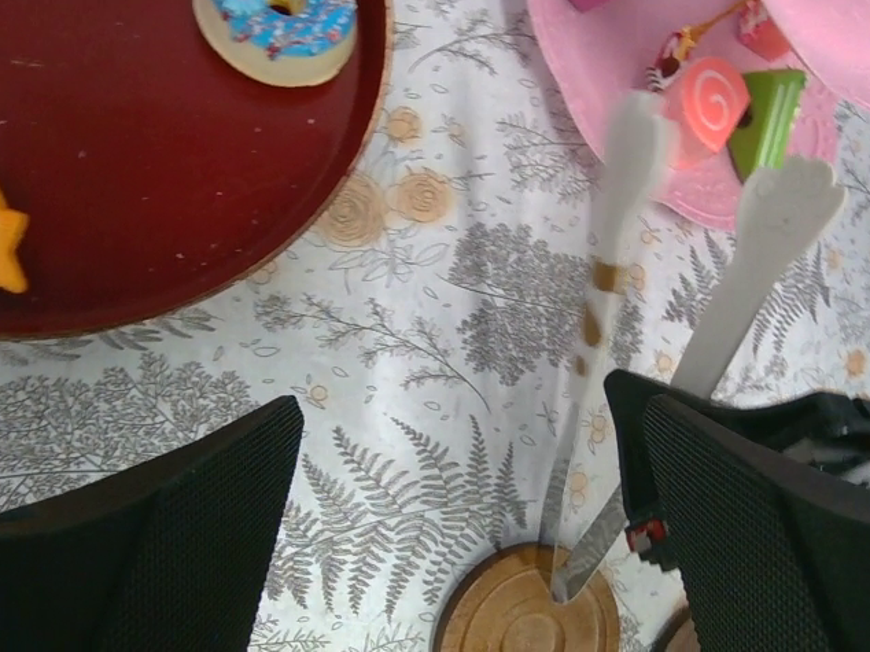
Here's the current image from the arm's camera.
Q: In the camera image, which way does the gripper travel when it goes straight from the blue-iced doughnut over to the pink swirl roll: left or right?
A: Right
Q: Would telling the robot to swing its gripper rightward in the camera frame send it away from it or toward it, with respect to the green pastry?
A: Toward it
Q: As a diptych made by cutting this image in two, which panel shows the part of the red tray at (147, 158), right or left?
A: Left
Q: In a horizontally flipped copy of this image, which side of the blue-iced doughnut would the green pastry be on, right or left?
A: Left
